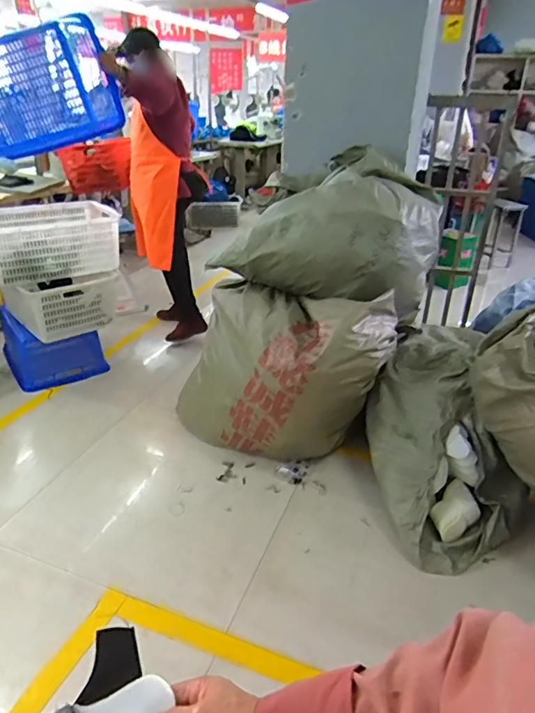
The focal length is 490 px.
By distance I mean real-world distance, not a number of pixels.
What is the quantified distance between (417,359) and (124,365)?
132.1 cm

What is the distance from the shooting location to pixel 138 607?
1285 mm

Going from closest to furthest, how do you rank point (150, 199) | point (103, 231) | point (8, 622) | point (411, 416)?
1. point (8, 622)
2. point (411, 416)
3. point (103, 231)
4. point (150, 199)

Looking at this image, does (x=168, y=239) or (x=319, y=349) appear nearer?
(x=319, y=349)

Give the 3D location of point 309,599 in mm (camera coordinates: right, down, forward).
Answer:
(109, 630, 1272)

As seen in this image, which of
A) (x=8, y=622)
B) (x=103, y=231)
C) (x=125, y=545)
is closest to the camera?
(x=8, y=622)

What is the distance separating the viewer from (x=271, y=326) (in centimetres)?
159.0

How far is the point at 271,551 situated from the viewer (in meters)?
1.385

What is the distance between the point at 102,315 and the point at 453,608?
174.7 cm

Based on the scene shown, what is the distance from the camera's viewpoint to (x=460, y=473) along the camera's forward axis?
1.512m

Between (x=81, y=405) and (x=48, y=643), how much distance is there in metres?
1.052

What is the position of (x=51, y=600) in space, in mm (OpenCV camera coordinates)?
(-562, 636, 1282)

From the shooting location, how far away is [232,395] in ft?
5.501

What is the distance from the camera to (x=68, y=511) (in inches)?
59.74

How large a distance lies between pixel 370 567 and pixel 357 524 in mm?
152

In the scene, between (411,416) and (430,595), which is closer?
(430,595)

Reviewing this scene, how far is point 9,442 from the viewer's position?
186.7 centimetres

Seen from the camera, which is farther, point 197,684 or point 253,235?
point 253,235

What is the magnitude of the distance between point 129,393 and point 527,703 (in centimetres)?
208.4

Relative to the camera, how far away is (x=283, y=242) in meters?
1.584

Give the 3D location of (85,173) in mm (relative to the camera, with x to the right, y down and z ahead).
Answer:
(-940, -943, 2536)

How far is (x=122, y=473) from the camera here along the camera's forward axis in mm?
1704

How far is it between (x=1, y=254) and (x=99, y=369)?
651mm
